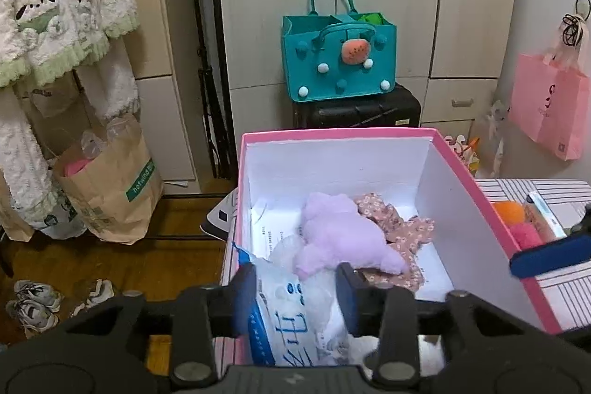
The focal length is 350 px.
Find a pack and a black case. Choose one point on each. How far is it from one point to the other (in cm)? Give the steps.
Pack: pixel (288, 321), depth ~ 22.4 cm
Black case: pixel (358, 107), depth ~ 90.0 cm
Offset in the image plane ~ 35.8 cm
Depth offset = 90.0 - 22.4 = 67.6 cm
Distance = sqrt(offset in the image plane**2 + depth offset**2) = sqrt(35.8**2 + 67.6**2) = 76.5 cm
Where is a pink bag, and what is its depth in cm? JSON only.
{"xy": [549, 107], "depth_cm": 83.0}
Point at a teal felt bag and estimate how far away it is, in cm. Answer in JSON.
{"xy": [337, 56], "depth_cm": 82.3}
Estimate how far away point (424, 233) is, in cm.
32.6
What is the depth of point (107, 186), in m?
0.887
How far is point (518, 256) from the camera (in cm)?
16.9
